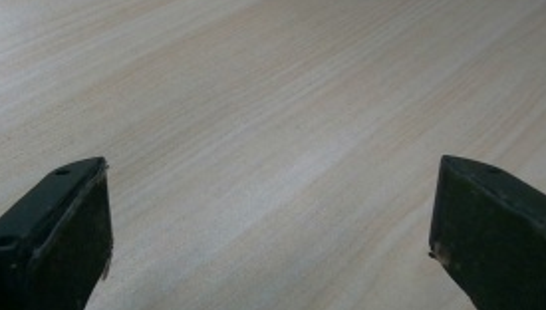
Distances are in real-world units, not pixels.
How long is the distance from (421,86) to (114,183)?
4.92 inches

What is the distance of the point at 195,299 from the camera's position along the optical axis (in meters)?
0.121

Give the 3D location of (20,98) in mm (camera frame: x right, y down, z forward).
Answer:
(-91, -20, 148)

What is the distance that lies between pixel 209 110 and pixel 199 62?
0.96 inches

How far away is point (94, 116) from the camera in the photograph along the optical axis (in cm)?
14.9

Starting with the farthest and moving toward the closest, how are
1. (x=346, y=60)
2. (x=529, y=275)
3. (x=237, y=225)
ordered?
(x=346, y=60)
(x=237, y=225)
(x=529, y=275)

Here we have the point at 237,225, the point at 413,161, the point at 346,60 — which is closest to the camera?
the point at 237,225

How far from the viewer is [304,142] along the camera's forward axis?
0.156 m

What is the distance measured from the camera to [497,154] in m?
0.166

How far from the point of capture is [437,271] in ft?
0.451

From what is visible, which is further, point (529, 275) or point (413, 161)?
point (413, 161)

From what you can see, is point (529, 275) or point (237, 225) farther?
point (237, 225)

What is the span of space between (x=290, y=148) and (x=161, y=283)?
6.3 centimetres

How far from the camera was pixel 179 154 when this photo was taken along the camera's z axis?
14.6 centimetres

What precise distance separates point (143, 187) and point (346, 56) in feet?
0.327

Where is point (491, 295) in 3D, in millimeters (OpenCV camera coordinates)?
(38, 24, 79)

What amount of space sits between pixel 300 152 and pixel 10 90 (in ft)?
0.354

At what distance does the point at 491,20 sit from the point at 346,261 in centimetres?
14.4

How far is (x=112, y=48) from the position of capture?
0.548 feet

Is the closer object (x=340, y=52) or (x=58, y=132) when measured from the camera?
(x=58, y=132)

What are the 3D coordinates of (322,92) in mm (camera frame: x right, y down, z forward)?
(19, -24, 170)

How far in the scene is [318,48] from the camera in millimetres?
183

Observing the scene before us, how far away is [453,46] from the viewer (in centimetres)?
19.5
